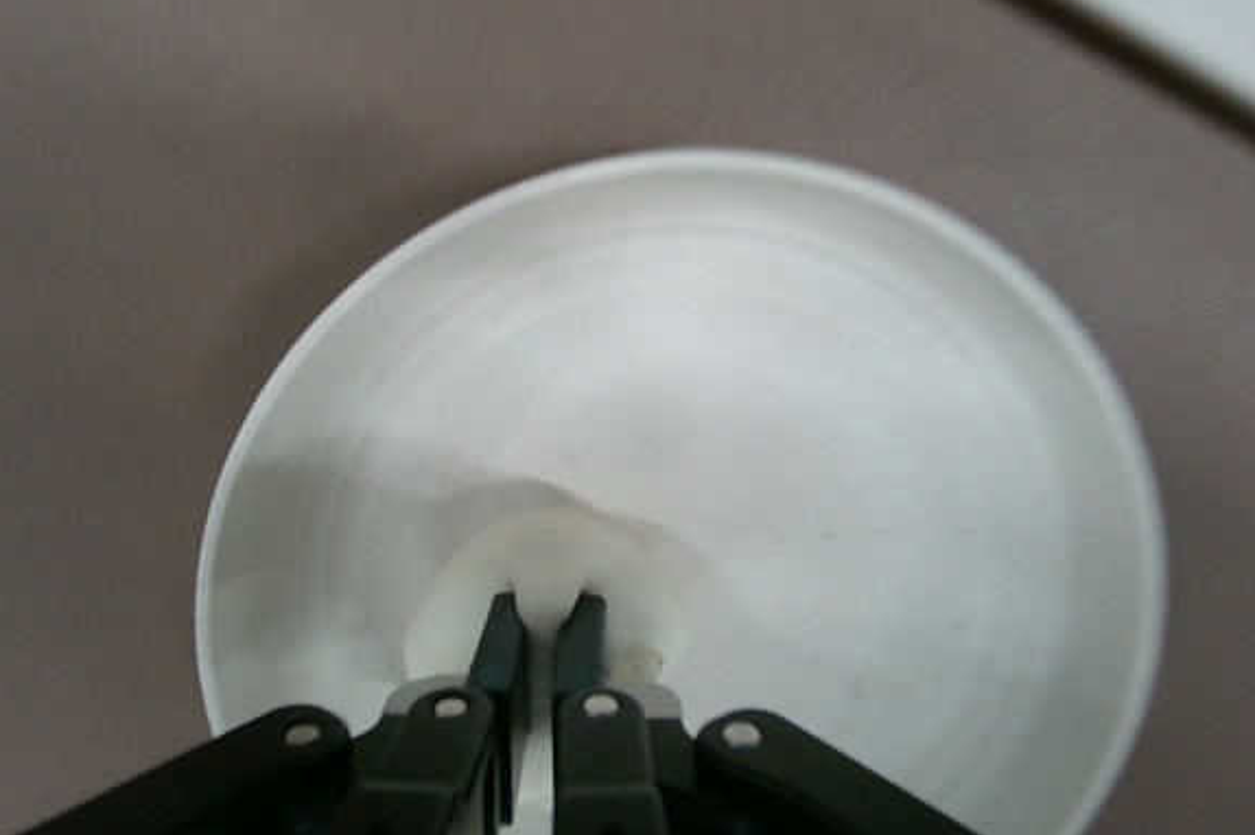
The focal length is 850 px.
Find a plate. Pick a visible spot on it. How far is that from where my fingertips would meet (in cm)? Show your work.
Where the fingertips would meet: pixel (546, 679), depth ≈ 16.4 cm
Plate: pixel (838, 457), depth ≈ 18.1 cm
Ahead = object depth - fingertip depth = 18.1 - 16.4 = 1.7 cm
Right of the fingertips ≈ 6.1 cm
Down from the fingertips ≈ -4.1 cm
Distance = √(ahead² + right² + down²) = √(1.7² + 6.1² + (-4.1)²) = 7.5 cm
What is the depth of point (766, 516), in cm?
18.4
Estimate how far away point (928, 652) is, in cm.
18.8
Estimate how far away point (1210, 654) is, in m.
0.202
